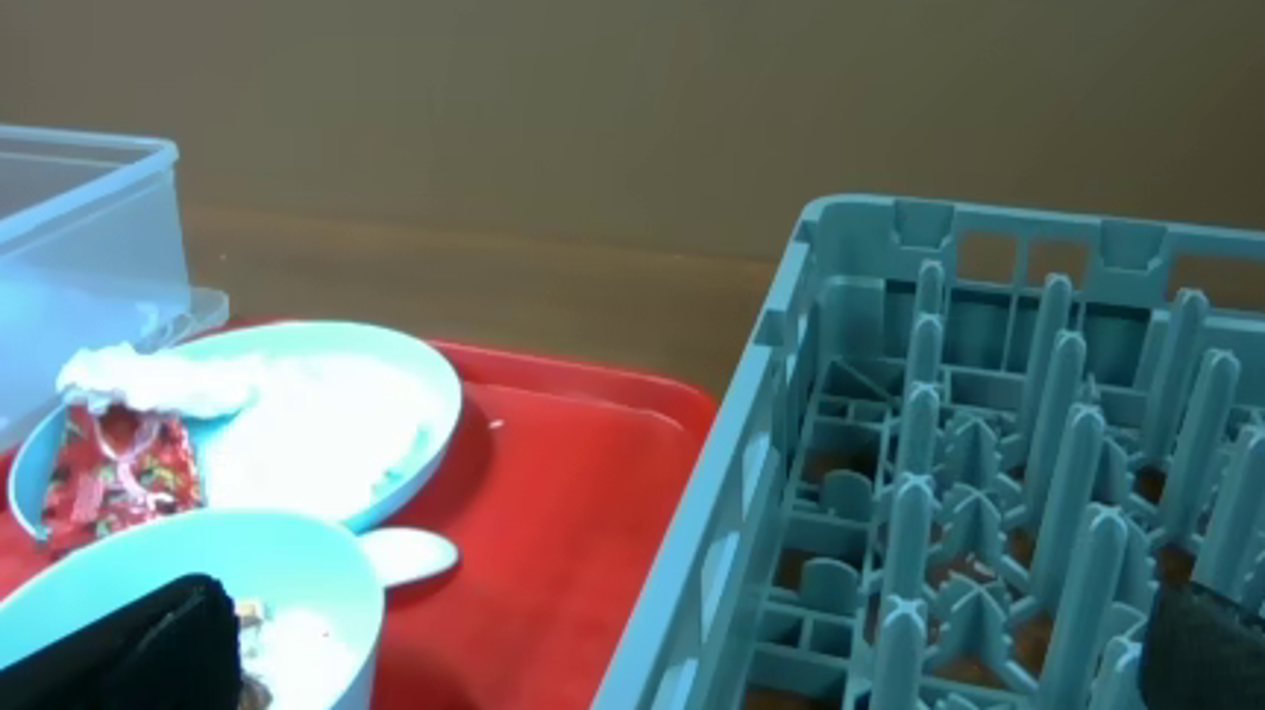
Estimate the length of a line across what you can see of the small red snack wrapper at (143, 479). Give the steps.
Actual size ≈ 6.0 cm
Endpoints: (51, 479), (198, 479)
Apparent size = 198 − 51 = 147 px
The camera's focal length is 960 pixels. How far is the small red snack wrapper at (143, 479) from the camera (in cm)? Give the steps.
Distance = focal length × actual size ÷ apparent size = 960 × 6.0 ÷ 147 = 39.2 cm
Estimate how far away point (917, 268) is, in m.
0.47
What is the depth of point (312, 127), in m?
0.69
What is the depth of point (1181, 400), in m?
0.41
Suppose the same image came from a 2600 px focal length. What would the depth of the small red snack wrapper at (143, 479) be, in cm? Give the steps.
Distance = focal length × actual size ÷ apparent size = 2600 × 6.0 ÷ 147 = 106.1 cm
